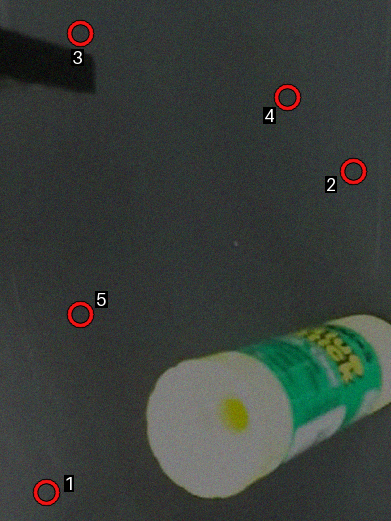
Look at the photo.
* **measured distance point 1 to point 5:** 8 cm
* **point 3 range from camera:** 36 cm
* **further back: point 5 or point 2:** Point 5
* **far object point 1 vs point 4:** Point 1
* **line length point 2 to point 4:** 4 cm
